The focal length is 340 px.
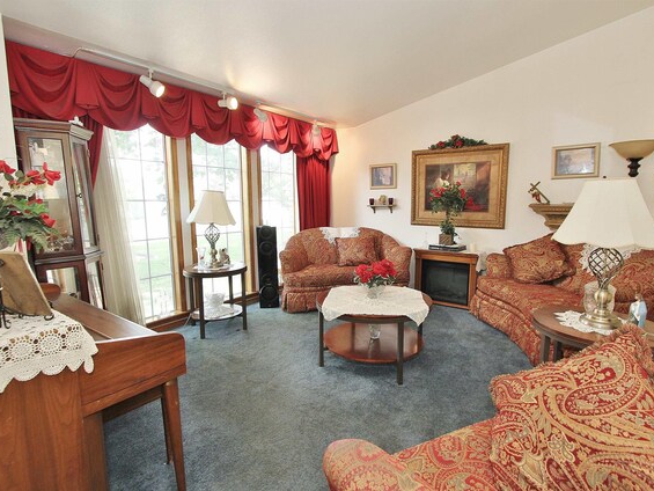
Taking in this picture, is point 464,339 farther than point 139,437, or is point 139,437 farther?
point 464,339

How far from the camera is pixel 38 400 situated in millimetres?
1127

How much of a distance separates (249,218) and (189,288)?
120 cm

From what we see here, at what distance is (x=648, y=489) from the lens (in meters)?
0.65

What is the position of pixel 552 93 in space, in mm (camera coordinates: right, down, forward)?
(2533, -1706, 3754)

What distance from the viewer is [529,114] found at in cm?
392

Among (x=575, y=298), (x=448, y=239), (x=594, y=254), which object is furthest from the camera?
(x=448, y=239)

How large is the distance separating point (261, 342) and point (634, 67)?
454 centimetres

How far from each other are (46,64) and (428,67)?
3.49 meters

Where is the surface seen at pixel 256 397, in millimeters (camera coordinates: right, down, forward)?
(-487, 1055, 2383)

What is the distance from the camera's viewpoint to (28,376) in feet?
3.48

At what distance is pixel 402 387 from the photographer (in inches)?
97.4

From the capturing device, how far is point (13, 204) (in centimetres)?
116

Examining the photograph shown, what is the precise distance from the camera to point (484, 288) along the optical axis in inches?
145

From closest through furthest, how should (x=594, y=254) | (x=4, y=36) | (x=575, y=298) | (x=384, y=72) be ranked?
1. (x=594, y=254)
2. (x=4, y=36)
3. (x=575, y=298)
4. (x=384, y=72)

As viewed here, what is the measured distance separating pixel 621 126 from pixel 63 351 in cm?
471

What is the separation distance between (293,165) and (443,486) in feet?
15.3

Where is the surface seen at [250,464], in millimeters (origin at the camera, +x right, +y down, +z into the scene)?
(-392, 1131, 1773)

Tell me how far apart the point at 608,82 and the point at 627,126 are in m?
0.50

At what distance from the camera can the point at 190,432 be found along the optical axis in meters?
2.03

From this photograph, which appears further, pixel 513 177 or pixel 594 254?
pixel 513 177

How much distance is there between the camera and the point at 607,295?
6.01 feet

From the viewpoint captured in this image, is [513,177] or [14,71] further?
[513,177]
